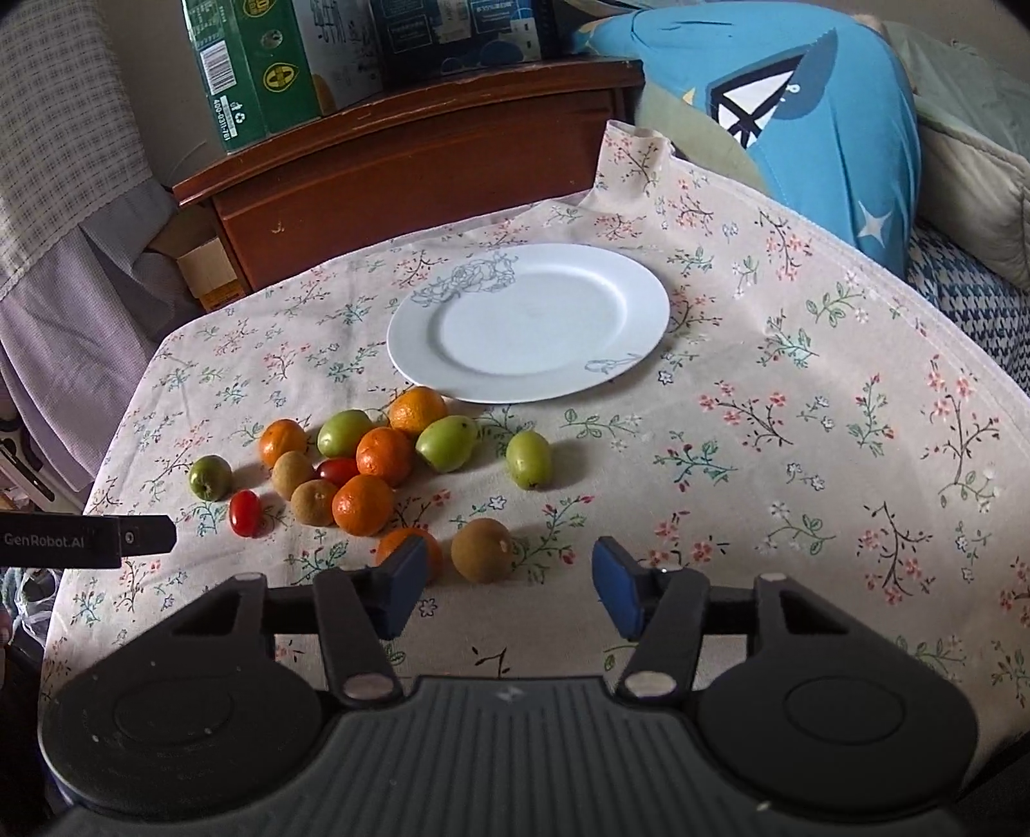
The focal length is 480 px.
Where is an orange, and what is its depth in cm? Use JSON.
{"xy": [362, 507], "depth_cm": 22.1}
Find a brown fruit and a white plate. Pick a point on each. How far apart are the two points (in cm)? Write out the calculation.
Brown fruit: at (481, 547), depth ≈ 19.9 cm
White plate: at (531, 320), depth ≈ 34.2 cm
Gap across the image ≈ 13.3 cm
Depth gap = 34.2 - 19.9 = 14.3 cm
Total distance = √(gap across the image² + depth gap²) = √(13.3² + 14.3²) = 19.5 cm
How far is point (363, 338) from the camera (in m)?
0.37
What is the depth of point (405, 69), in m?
0.53
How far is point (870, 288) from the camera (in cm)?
20.4
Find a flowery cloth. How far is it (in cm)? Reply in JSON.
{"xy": [813, 425], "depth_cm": 23.5}
